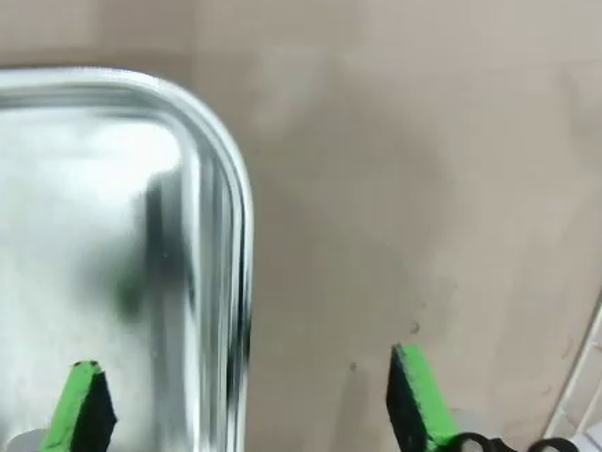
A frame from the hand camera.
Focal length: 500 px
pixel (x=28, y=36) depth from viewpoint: 12.9 cm
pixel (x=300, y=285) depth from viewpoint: 16.9 cm
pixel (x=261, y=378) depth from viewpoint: 17.8 cm
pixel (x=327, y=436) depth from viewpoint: 19.2 cm
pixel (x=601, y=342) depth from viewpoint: 20.1 cm
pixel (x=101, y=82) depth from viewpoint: 13.2 cm
